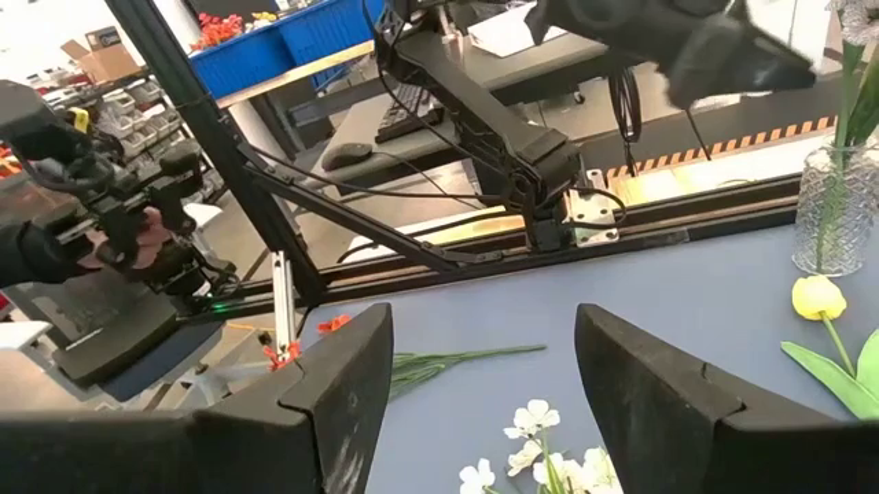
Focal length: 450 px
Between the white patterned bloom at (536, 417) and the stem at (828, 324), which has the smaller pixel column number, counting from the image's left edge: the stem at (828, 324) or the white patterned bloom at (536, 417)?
the white patterned bloom
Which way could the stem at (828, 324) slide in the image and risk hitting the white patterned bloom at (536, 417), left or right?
left
